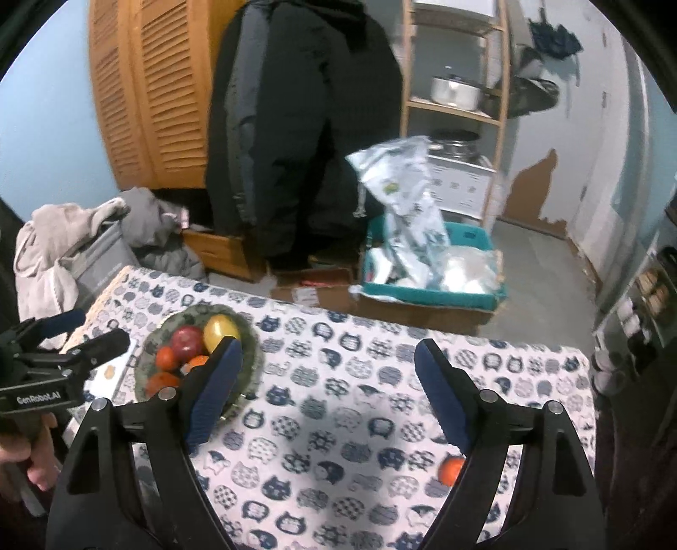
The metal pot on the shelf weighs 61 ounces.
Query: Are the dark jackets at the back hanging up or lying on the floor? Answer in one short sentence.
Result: The dark jackets are hanging up.
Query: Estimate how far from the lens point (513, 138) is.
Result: 74.7 centimetres.
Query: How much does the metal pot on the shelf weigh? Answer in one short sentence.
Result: The metal pot weighs 61 ounces.
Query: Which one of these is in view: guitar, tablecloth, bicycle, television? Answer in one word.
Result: Tablecloth
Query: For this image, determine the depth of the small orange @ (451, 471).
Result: 24.1 centimetres.
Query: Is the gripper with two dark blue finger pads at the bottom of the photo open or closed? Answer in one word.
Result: Open
